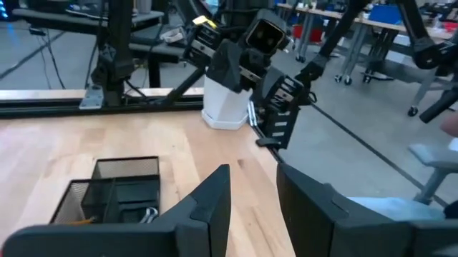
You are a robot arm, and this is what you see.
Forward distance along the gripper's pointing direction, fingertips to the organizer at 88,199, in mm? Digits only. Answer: 150
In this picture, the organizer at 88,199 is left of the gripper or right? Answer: left
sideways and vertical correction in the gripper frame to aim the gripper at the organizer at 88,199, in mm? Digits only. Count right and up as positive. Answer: (-194, -129)
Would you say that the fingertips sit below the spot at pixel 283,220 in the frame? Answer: no
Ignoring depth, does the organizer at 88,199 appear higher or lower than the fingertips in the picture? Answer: lower
